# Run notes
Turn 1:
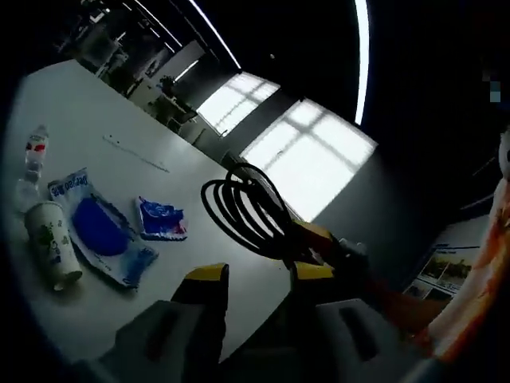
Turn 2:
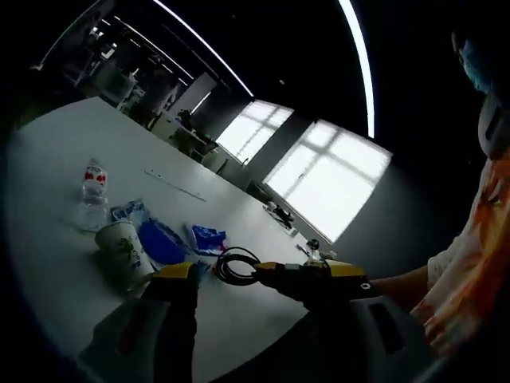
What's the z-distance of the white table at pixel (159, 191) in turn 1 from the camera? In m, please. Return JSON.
{"estimate_m": 0.42}
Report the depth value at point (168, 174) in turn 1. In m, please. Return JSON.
{"estimate_m": 0.54}
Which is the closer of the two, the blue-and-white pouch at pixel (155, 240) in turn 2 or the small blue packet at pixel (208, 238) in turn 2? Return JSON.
{"estimate": "blue-and-white pouch"}
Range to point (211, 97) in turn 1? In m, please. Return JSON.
{"estimate_m": 4.18}
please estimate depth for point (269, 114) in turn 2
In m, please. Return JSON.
{"estimate_m": 4.15}
